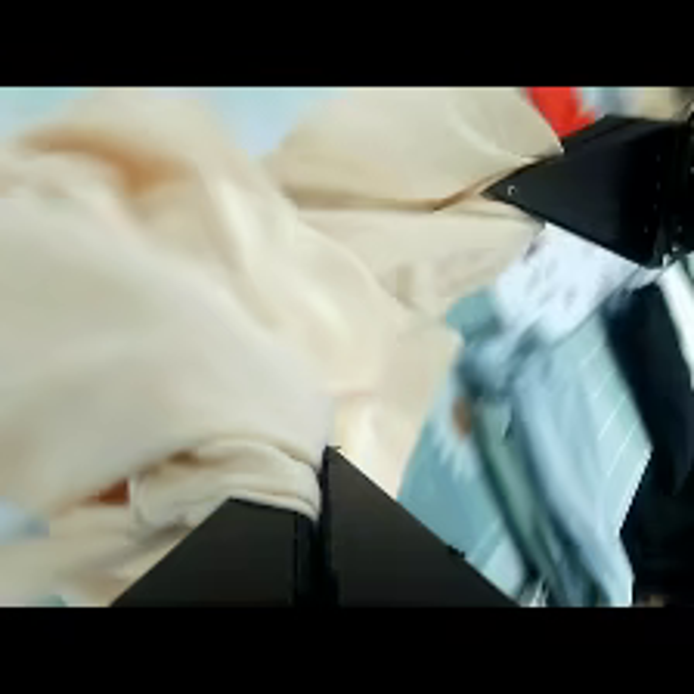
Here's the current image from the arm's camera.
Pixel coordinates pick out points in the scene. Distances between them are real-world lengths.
Going straight from the point at (218,109) to the point at (475,339) covers 16.5 inches.
Between the point at (574,506) and the point at (218,109), the lens is nearest to the point at (218,109).
A straight line from the point at (487,376) to the point at (574,506) would be 7.2 inches long.
The point at (475,339) lies at roughly 33.9 inches from the camera.
The distance from the camera to the point at (543,475) is 33.0 inches.
The distance from the camera to the point at (481,376) is 32.6 inches.
